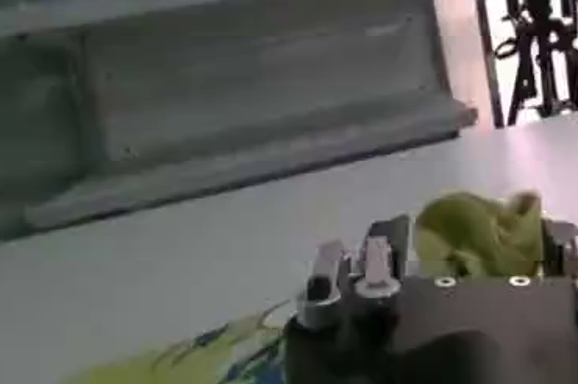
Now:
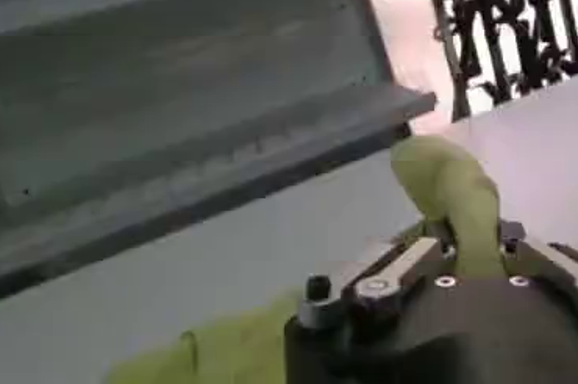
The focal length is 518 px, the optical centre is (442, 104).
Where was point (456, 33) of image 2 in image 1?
[515, 53]
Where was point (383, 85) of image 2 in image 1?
[439, 94]
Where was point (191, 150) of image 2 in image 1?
[260, 133]
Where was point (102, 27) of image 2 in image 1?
[203, 18]
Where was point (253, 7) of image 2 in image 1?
[331, 11]
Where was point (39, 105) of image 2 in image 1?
[147, 78]
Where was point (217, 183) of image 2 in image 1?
[272, 164]
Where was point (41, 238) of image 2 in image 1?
[128, 188]
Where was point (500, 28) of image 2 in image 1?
[554, 54]
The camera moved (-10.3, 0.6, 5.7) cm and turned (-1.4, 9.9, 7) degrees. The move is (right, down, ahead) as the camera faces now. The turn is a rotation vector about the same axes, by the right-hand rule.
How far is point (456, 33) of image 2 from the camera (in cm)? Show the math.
Same point in image 1: (515, 53)
Lens distortion: small
With the camera's turn undone = (515, 53) rotated by (1.4, -9.9, -7) degrees = (418, 38)
Shift in x = 418 - 456 = -38 px
Pixels from centre = 418 - 442 = -24 px
Depth = (focal length * move right - pixels from centre * move ahead) / shift = (518 * (-10.3) - (-24) * 5.7) / (-38) = (-5335.4 - (-136.8)) / (-38) = -5198.6 / (-38) = 136.8 cm
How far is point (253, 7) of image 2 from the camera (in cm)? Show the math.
Same point in image 1: (331, 11)
Lens distortion: small
With the camera's turn undone = (331, 11) rotated by (1.4, -9.9, -7) degrees = (220, 13)
Shift in x = 220 - 253 = -33 px
Pixels from centre = 220 - 442 = -222 px
Depth = (focal length * move right - pixels from centre * move ahead) / shift = (518 * (-10.3) - (-222) * 5.7) / (-33) = (-5335.4 - (-1265.4)) / (-33) = -4070 / (-33) = 123.3 cm
